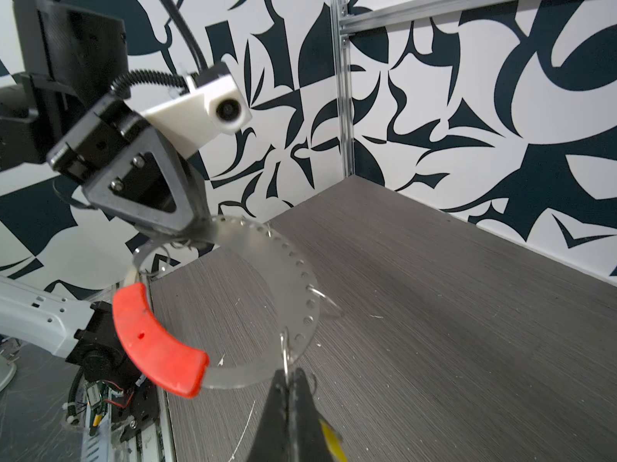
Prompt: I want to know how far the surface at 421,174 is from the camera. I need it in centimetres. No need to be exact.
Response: 74

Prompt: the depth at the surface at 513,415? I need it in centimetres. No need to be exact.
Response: 35

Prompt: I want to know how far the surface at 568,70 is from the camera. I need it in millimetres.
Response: 440

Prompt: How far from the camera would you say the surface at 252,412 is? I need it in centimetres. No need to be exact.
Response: 39

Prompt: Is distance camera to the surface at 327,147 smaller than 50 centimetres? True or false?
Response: false

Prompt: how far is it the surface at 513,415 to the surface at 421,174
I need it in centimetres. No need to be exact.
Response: 53

